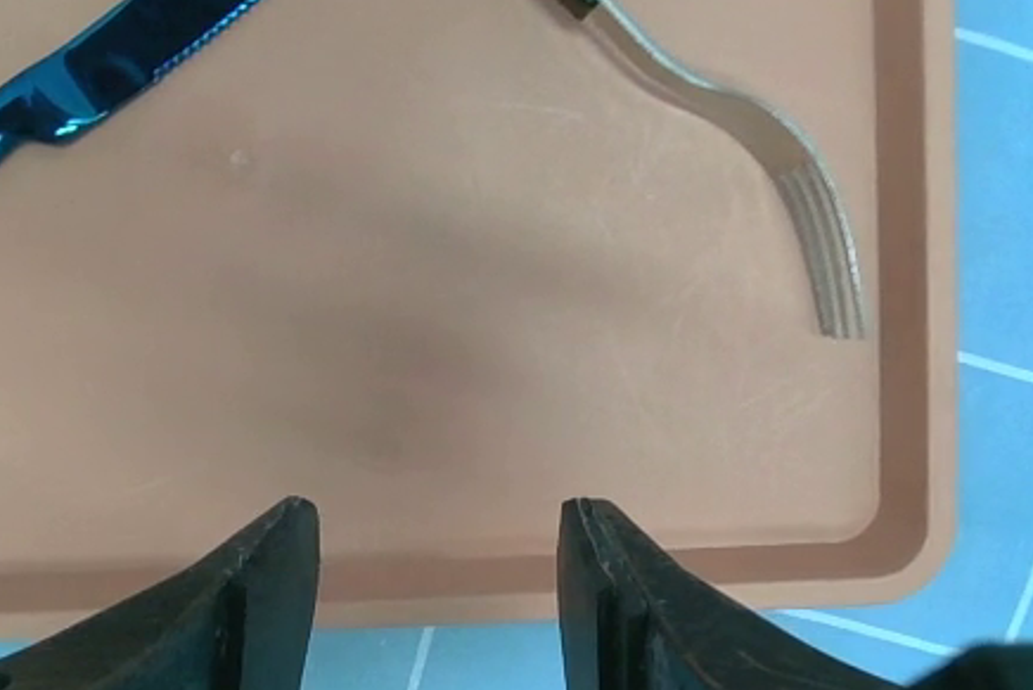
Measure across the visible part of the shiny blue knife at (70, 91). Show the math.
Real size ≈ 2.0 cm
Endpoints: (46, 57), (94, 125)
Size in the image = √((94 - 46)² + (125 - 57)²) = 83 px
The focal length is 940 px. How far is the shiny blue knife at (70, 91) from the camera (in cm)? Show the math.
Distance = focal length × real size / size in the image = 940 × 2.0 / 83 = 22.7 cm
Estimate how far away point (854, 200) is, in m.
0.24
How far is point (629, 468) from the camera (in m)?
0.24
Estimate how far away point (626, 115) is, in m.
0.23
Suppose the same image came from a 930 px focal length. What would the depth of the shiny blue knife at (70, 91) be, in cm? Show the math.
Distance = focal length × real size / size in the image = 930 × 2.0 / 83 = 22.4 cm
